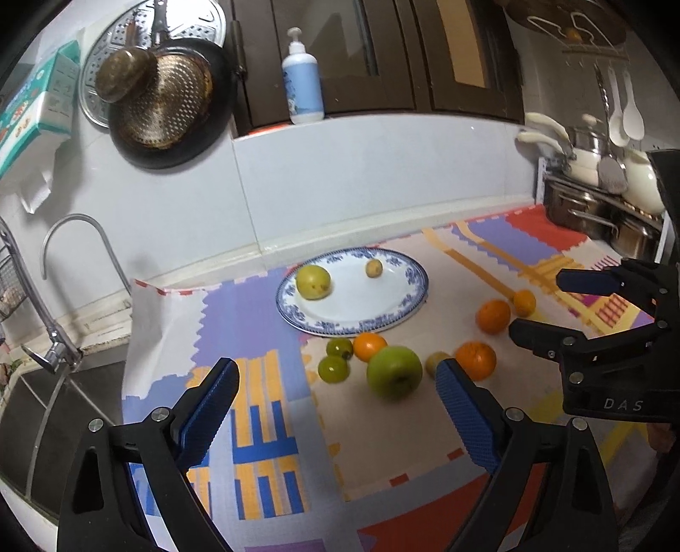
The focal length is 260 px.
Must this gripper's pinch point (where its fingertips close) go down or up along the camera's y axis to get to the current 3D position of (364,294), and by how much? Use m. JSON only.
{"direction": "up", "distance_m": 0.027}

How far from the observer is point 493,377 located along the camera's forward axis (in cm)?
21.6

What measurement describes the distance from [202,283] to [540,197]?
32.75 inches

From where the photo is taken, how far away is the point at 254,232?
0.430 m

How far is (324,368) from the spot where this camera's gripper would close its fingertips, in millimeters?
120

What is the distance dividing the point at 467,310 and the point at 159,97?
52.4cm

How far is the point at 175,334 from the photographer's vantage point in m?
0.353

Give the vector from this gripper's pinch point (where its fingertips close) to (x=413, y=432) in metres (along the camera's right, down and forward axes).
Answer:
(0.065, 0.087, 0.060)

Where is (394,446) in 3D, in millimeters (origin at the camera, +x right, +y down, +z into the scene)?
(47, 130, 182)

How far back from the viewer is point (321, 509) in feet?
0.472

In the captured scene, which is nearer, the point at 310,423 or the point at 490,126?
the point at 310,423

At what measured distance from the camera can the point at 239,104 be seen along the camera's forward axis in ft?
1.182

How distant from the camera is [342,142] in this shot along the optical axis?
0.389m

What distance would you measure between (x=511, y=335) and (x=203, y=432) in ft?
0.539

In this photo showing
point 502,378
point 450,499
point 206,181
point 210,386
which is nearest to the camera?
point 210,386

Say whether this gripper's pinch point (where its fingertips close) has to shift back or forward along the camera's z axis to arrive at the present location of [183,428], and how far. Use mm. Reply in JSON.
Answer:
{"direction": "back", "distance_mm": 68}

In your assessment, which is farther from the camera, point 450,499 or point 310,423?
point 310,423

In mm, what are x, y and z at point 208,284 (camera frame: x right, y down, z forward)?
(-233, -8, 433)

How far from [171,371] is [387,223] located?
1.429 feet

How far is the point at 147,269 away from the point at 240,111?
33.9cm

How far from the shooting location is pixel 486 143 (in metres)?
0.445

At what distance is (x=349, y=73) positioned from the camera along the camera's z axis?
38.4 cm

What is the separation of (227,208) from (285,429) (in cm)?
34.8

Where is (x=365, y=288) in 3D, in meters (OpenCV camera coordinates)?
(0.041, 0.000, 0.377)

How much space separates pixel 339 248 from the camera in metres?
0.472

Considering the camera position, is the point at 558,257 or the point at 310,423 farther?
the point at 558,257

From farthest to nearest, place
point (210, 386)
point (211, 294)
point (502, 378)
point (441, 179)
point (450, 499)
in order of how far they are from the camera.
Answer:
point (441, 179), point (211, 294), point (502, 378), point (450, 499), point (210, 386)
